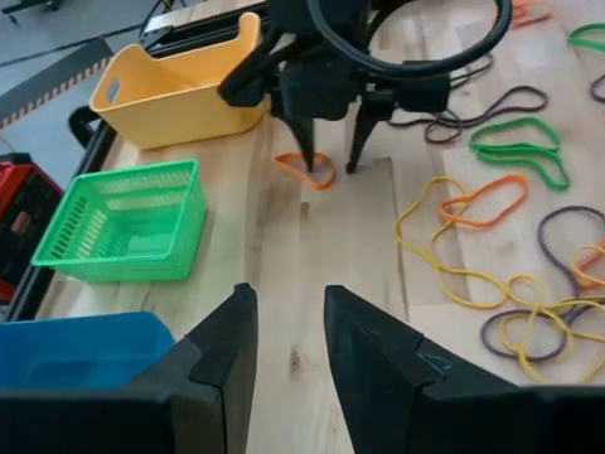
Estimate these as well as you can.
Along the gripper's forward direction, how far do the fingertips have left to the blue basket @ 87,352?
approximately 198 millimeters
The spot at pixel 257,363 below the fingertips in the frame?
yes
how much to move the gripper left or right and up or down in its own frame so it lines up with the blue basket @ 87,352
left 155 millimeters and down 164 millimeters
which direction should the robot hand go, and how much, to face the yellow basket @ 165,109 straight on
left 109 millimeters and up 28 millimeters
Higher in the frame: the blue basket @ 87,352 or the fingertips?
the fingertips
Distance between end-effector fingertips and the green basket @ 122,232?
approximately 367 millimeters
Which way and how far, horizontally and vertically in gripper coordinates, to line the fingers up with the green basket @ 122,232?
left 154 millimeters and down 98 millimeters
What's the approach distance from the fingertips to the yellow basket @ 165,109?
approximately 369 millimeters
